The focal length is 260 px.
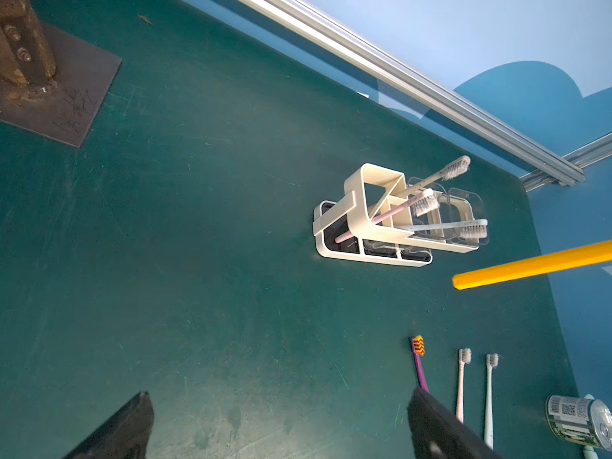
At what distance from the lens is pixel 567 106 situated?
624mm

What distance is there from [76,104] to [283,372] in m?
0.389

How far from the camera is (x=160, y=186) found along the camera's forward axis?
30.6cm

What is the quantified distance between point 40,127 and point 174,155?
0.450 ft

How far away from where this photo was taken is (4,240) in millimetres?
219

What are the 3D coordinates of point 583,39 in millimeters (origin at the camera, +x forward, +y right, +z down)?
(513, 462, -298)

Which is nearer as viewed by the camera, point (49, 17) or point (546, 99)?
point (49, 17)

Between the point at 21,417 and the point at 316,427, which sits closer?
the point at 21,417

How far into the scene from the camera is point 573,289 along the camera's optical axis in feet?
2.095

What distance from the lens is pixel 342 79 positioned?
54.3 cm

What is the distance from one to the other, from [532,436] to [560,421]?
67mm

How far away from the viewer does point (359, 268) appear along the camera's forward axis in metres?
0.410

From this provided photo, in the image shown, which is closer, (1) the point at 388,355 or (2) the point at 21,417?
(2) the point at 21,417

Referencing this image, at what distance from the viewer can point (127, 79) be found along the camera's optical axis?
0.330m

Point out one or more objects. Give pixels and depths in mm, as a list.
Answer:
- tin can [579,424]: 472 mm
- holder [355,191]: 317 mm

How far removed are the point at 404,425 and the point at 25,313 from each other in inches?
18.28

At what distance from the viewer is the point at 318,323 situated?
0.346 meters

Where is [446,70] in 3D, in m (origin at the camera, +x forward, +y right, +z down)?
(0.553, 0.267, -0.283)
